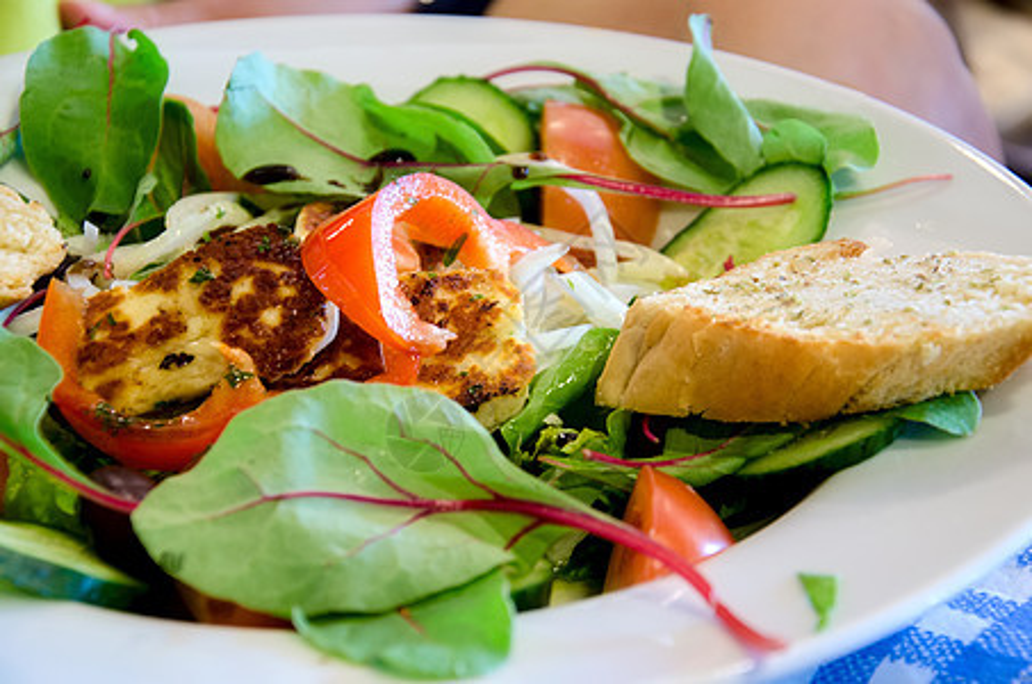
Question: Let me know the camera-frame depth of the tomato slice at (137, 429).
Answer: The depth is 31.2 cm.

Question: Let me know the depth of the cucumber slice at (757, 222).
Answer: The depth is 40.8 cm.

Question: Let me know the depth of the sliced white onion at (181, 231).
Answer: The depth is 37.9 cm.

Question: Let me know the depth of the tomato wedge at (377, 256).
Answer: The depth is 32.9 cm.

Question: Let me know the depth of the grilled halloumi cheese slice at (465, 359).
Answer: The depth is 32.8 cm.

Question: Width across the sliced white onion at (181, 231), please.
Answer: 1.1 cm wide.

